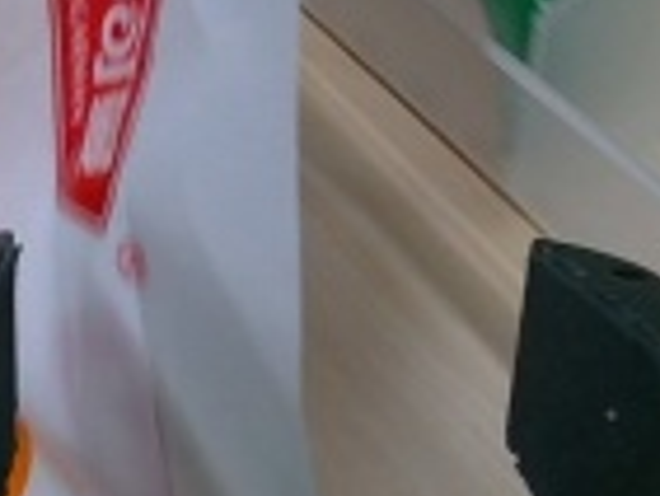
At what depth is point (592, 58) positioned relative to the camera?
22.7 centimetres

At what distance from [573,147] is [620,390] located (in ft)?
0.430

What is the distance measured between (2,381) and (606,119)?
0.193 meters

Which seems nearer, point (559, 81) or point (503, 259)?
point (559, 81)

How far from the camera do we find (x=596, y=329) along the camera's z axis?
9.1 centimetres

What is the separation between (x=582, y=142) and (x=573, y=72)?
2.6 cm

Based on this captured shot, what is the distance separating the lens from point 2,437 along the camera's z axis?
9.0 centimetres

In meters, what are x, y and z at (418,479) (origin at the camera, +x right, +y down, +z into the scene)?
(0.017, 0.047, 0.214)

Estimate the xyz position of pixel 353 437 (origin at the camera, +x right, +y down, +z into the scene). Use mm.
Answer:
(4, 40, 220)

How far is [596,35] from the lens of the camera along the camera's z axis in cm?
22.2

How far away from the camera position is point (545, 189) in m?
0.236

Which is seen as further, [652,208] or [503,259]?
[503,259]

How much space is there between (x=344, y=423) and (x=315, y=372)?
0.014 m

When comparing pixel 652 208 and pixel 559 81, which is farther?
pixel 559 81

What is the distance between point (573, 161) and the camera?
8.51 inches

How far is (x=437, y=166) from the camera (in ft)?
0.877

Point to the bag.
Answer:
(161, 142)

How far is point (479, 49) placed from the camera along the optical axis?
222 millimetres
